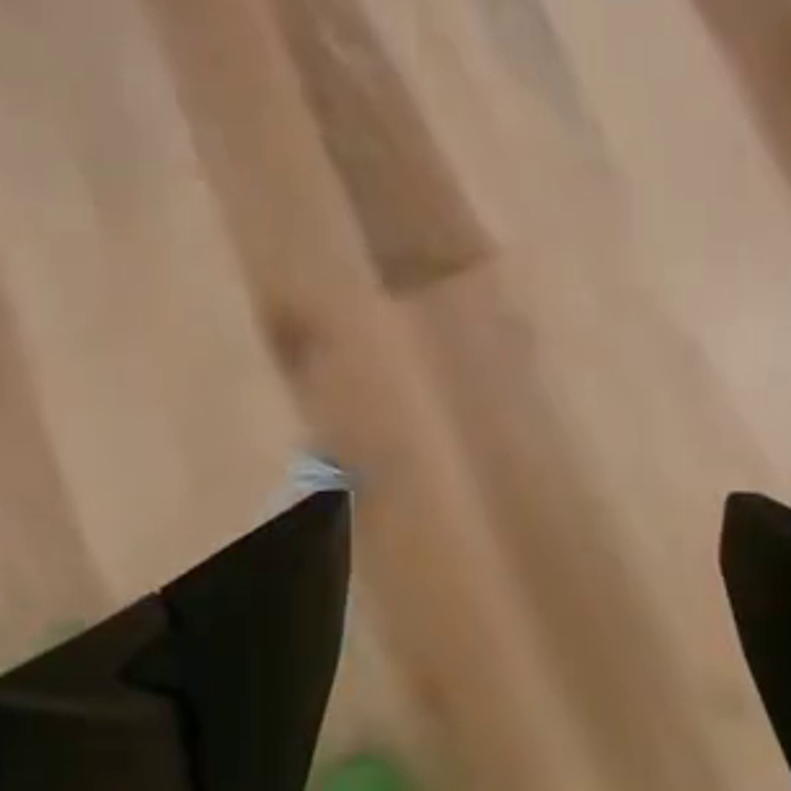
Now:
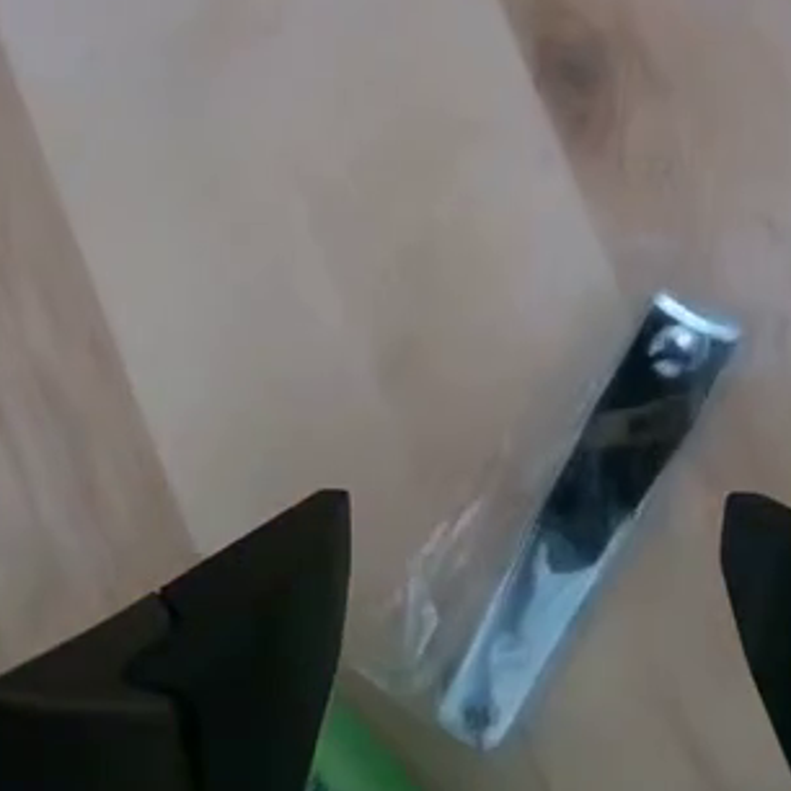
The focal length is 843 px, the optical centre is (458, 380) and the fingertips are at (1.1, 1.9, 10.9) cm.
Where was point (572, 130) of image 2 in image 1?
[288, 369]
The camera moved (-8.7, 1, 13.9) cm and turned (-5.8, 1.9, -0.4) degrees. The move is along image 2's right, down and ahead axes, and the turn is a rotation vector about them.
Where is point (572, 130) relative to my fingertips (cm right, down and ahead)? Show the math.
Match in image 1: (288, 369)
Lens distortion: small
Without the rotation = (288, 369) rotated by (5.8, -1.9, 0.4) degrees = (258, 282)
Parallax in x = 258 - 572 = -314 px
Pixels from centre = 258 - 458 = -200 px
Depth = (focal length * move right - pixels from centre * move ahead) / parallax = (843 * (-8.7) - (-200) * 13.9) / (-314) = (-7334.1 - (-2780)) / (-314) = -4554.1 / (-314) = 14.5 cm
Right of the camera = (x - centre x) * depth / focal length = (572 - 458) * 14.5 / 843 = 2.0 cm
Down from the camera = (y - centre y) * depth / focal length = (130 - 380) * 14.5 / 843 = -4.3 cm
From the fingertips = (right, down, depth) - fingertips = (2.0, -4.3, 14.5) - (1.1, 1.9, 10.9) = (0.9, -6.2, 3.6) cm
If I closed now, would that point be between the fingertips? no
